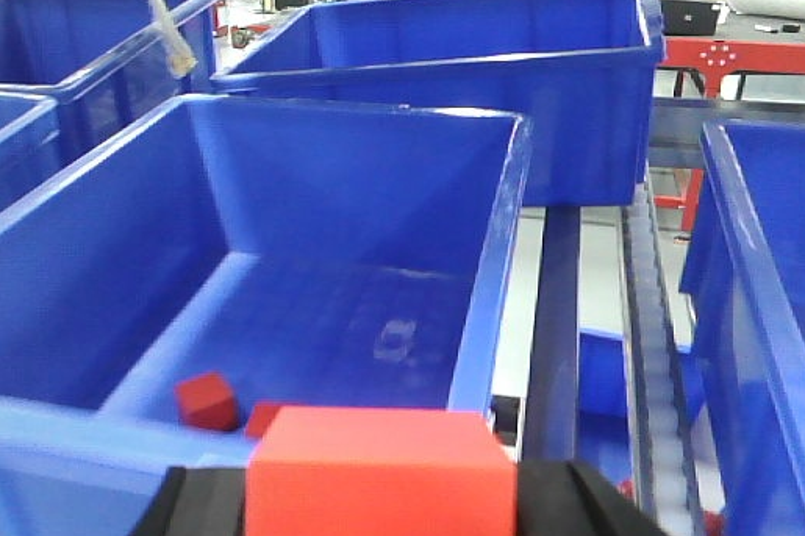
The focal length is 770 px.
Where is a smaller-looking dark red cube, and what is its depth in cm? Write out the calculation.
Location: (208, 405)
Endpoints: (180, 412), (235, 397)
Size in pixels = √((235 - 180)² + (412 - 397)²) = 57 px
Actual size ≈ 4.2 cm
Depth = focal length × actual size / size in pixels = 770 × 4.2 / 57 = 56.7 cm
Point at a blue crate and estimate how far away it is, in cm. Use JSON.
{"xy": [80, 46], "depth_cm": 115.1}
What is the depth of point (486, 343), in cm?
40.9
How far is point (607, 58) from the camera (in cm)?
73.7
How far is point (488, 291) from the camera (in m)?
0.452
